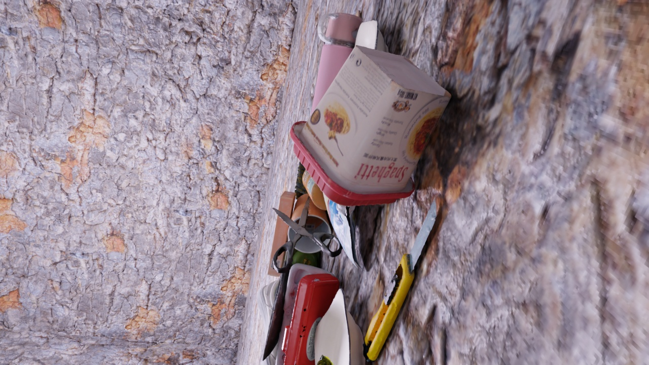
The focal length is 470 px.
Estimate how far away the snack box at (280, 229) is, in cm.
92.1
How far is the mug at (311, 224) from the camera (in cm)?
88.5
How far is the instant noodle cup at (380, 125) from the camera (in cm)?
45.3
